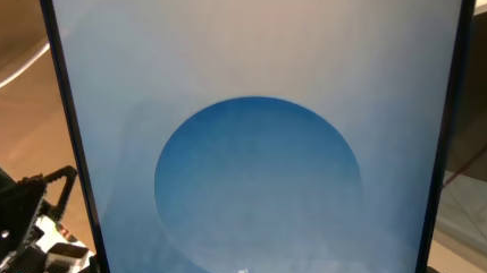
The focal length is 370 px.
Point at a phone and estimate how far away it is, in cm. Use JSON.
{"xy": [259, 65], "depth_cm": 7.2}
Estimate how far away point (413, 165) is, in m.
0.078
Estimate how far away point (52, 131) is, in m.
1.040
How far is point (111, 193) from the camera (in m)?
0.082
